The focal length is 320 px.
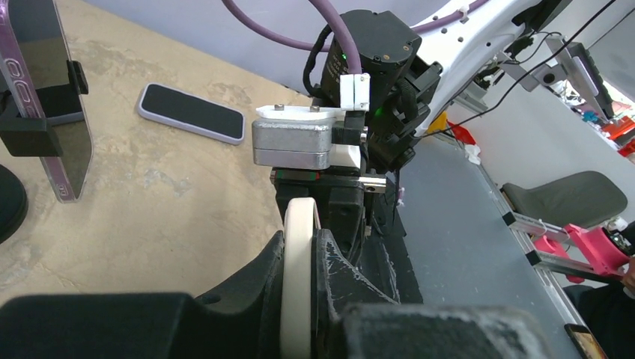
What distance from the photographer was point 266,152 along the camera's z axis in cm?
16.6

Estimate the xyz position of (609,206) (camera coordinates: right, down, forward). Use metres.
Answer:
(1.705, 0.144, 1.886)

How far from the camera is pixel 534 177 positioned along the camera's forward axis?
239.6cm

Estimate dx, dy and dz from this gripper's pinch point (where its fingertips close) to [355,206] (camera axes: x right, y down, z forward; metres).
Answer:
(0.029, -0.010, 0.056)

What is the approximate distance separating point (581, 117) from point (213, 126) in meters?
2.755

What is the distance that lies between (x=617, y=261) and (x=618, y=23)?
2.451 m

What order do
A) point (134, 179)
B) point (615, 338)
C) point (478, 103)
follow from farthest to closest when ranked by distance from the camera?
point (478, 103) > point (615, 338) > point (134, 179)

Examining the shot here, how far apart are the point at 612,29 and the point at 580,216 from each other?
1468mm

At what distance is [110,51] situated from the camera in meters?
0.496

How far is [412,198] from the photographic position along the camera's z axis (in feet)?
2.160

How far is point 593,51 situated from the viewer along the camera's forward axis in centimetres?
237.8

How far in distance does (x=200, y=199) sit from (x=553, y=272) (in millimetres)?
800

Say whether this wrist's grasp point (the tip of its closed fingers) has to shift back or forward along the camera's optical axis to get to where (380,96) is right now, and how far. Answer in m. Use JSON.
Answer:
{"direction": "forward", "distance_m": 0.089}

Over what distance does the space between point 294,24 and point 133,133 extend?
1.342ft

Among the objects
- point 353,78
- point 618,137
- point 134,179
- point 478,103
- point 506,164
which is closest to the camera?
point 353,78

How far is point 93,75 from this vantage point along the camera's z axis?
0.449m

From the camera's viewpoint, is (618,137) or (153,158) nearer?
(153,158)

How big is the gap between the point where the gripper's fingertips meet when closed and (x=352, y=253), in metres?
0.099

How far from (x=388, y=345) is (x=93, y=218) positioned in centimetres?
38.0

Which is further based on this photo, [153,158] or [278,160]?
[153,158]

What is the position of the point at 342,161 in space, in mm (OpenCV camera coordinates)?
(13, -14, 207)

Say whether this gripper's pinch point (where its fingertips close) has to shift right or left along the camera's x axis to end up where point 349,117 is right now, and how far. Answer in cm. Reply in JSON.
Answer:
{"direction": "right", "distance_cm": 2.2}

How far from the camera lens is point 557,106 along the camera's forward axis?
7.946ft

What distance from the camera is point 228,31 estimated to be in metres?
0.661

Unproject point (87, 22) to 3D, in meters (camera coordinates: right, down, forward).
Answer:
(-0.379, -0.260, 0.514)

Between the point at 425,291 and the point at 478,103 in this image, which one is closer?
the point at 425,291

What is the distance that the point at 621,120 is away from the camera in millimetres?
2190
